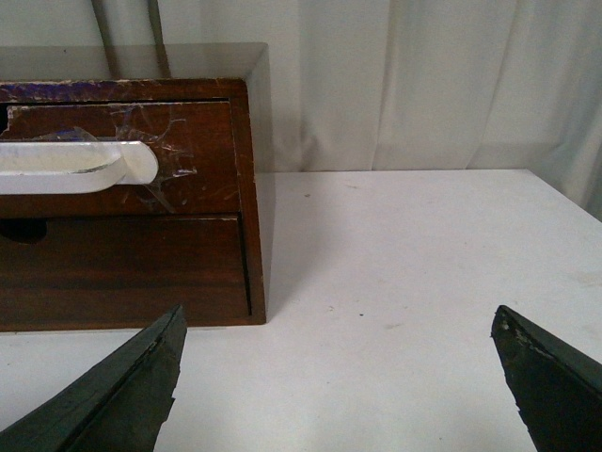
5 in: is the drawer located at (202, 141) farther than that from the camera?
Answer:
yes
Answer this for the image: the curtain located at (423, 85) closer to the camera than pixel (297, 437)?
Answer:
no
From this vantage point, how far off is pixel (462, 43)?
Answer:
0.517 m
